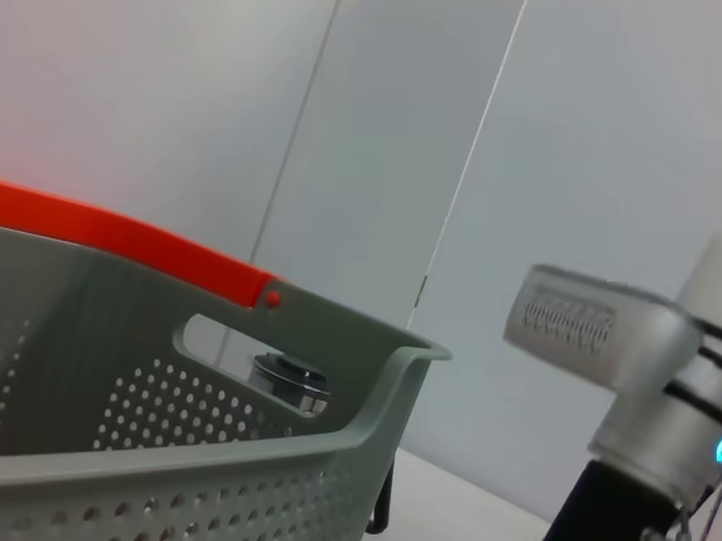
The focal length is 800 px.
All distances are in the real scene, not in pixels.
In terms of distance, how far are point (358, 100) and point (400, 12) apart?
0.301 ft

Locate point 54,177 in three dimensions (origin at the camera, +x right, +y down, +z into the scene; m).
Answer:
(-0.184, -0.056, 0.479)

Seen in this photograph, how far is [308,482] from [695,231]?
2.344ft

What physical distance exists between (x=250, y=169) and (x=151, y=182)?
4.06 inches

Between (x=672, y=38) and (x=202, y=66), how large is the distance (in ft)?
1.954

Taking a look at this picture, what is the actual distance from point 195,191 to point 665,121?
1.884 ft

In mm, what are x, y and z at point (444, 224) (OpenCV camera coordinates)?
(104, -57, 994)

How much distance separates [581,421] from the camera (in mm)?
915

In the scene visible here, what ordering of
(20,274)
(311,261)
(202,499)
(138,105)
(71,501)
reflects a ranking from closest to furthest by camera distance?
1. (71,501)
2. (202,499)
3. (20,274)
4. (138,105)
5. (311,261)

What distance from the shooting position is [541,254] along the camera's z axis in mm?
953

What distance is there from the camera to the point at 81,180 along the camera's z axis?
49.6 centimetres

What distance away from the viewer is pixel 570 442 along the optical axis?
91.7 cm

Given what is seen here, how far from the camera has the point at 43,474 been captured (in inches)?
7.05

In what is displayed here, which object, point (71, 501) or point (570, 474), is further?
point (570, 474)

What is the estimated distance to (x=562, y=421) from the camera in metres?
0.924

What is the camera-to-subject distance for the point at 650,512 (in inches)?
14.23

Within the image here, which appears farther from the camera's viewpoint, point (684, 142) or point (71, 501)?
point (684, 142)

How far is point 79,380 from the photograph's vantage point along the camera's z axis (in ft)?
1.570

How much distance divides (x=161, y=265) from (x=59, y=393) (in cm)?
9.8

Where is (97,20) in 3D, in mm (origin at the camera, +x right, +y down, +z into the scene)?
(-155, -147, 474)

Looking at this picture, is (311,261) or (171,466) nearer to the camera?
(171,466)

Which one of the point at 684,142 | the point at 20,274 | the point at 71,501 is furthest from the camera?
the point at 684,142

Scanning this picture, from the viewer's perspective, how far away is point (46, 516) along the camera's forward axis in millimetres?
192
